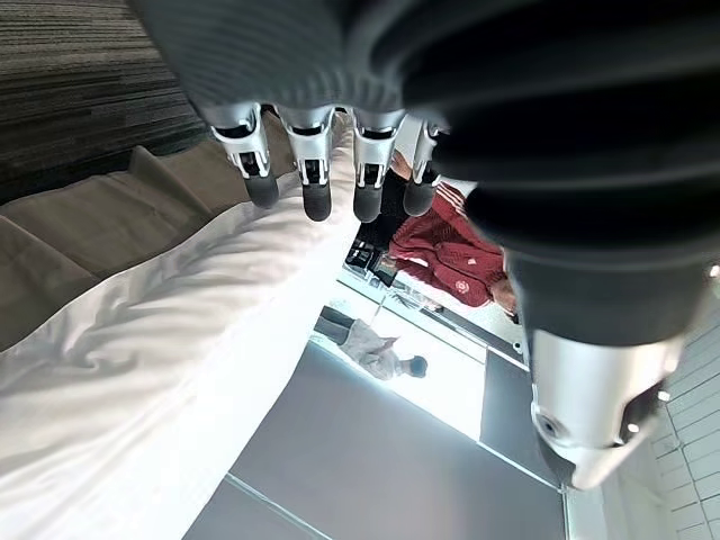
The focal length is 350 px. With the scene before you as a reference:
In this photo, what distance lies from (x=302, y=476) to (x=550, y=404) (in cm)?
173.7

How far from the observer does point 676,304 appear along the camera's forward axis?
0.185ft

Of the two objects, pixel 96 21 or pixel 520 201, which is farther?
pixel 96 21

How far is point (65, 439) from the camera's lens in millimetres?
324

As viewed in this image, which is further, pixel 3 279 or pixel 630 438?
pixel 3 279

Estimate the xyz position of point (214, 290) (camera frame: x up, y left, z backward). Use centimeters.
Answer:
(-0.1, 21.1, -48.5)

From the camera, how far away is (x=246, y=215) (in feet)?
1.964

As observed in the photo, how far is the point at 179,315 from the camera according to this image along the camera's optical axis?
1.463 feet

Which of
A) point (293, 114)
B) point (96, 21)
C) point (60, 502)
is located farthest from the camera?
point (96, 21)

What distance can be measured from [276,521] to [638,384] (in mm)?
1707

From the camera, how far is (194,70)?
0.067 m

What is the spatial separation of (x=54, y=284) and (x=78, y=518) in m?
0.257

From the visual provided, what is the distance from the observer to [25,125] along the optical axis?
1.957ft

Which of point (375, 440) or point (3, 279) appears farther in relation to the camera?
point (375, 440)

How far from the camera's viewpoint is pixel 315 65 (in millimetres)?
61

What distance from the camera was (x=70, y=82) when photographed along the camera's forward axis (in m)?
0.625

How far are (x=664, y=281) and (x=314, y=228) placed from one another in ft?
2.068

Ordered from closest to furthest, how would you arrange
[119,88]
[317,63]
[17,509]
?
[317,63]
[17,509]
[119,88]

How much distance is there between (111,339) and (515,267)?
45.8cm

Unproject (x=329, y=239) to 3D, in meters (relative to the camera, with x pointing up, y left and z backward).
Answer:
(0.098, 0.074, -0.674)

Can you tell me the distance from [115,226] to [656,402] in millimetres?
607

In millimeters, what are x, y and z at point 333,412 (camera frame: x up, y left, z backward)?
(-640, 180, -1844)

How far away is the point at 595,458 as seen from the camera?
82mm
